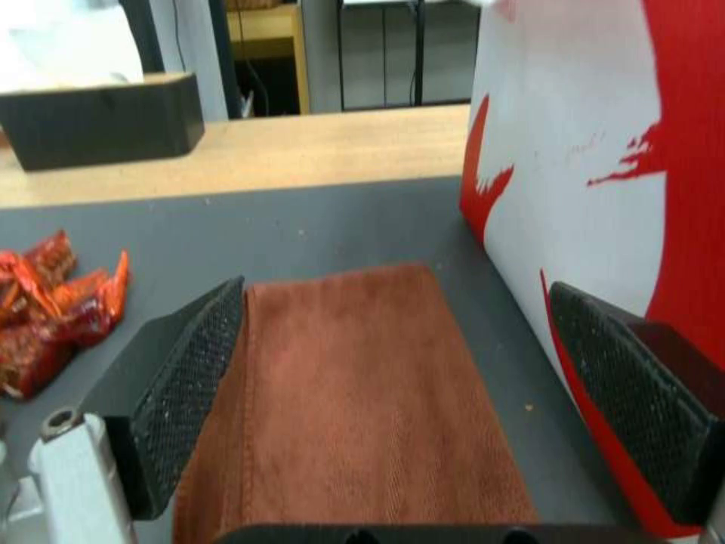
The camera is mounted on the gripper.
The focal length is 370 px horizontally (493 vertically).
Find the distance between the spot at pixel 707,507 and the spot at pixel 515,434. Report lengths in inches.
5.3

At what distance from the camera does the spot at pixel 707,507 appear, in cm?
7.3

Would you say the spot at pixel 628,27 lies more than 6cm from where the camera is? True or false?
true

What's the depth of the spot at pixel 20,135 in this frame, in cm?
50.7

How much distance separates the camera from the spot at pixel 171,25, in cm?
80.2

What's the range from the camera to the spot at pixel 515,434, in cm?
20.2

